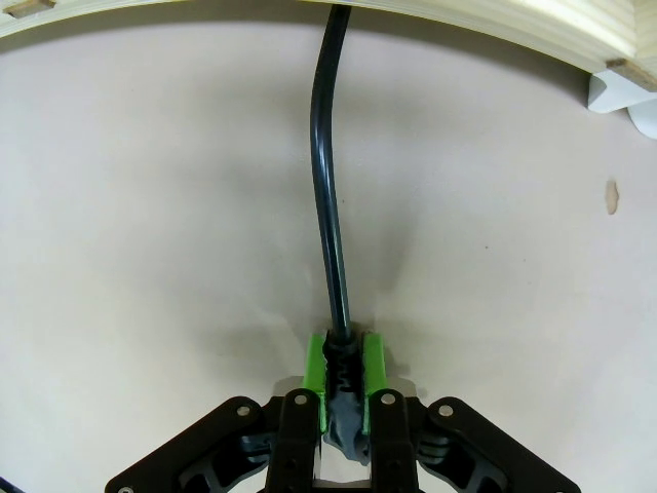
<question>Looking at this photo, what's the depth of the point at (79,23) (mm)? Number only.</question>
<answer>122</answer>
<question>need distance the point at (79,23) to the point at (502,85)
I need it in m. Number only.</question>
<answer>0.193</answer>
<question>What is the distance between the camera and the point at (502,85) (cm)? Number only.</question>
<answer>12.8</answer>
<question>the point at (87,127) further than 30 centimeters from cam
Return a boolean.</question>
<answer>False</answer>
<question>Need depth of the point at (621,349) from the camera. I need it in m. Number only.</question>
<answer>0.160</answer>
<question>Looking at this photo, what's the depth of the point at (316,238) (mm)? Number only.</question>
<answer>149</answer>
